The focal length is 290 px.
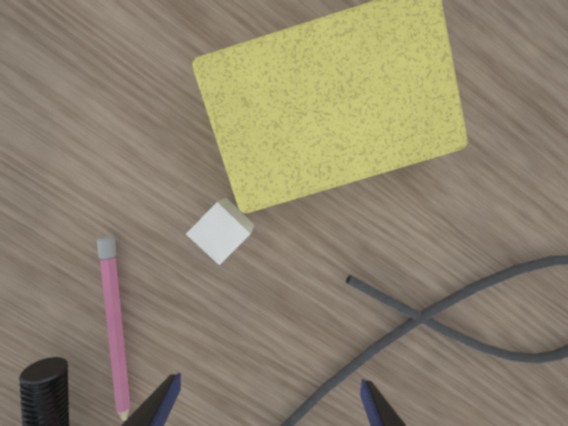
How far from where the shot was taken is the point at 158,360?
0.553 ft

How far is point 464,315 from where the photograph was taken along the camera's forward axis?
0.545ft

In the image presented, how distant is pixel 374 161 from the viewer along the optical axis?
122 mm

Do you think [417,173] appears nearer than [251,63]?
No

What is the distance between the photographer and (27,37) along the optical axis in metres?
0.140

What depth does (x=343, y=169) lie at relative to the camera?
0.400ft

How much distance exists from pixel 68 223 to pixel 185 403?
0.126 meters

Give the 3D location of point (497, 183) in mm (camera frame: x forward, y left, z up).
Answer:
(154, -115, 16)

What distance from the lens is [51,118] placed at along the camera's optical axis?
0.146 m

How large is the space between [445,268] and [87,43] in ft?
0.727

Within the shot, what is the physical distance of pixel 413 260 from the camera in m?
0.160

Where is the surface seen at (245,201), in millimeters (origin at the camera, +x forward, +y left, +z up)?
(124, 17, 5)

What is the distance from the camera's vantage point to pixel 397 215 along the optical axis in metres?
0.156

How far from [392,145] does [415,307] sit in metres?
0.099

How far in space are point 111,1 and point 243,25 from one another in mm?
64

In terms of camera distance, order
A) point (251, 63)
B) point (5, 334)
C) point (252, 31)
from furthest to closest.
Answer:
1. point (5, 334)
2. point (252, 31)
3. point (251, 63)

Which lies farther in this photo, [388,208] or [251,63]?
[388,208]
